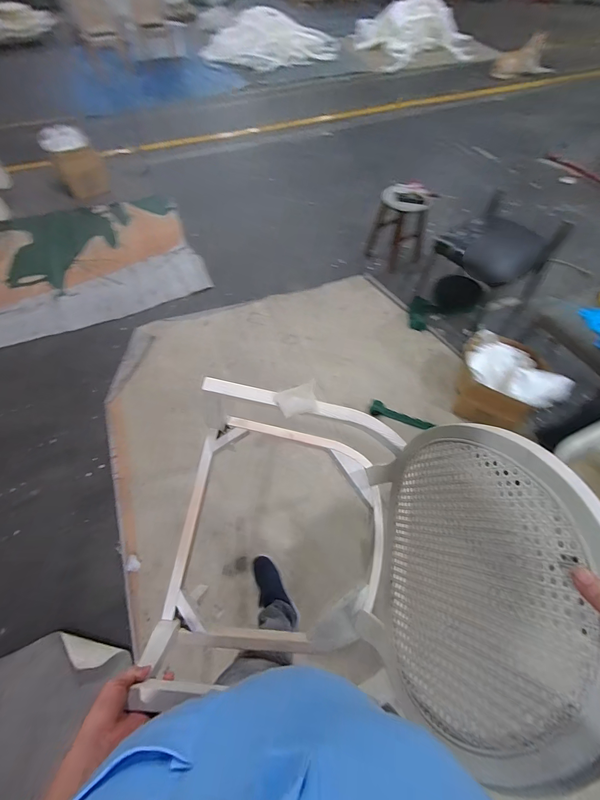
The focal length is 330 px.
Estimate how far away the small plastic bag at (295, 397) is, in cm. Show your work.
Edge pixels: (274, 403), (317, 396)
True size ≈ 9.2 cm
Size in the image = √((317 - 274)² + (403 - 396)²) = 44 px
Distance = focal length × true size / size in the image = 330 × 9.2 / 44 = 69.0 cm
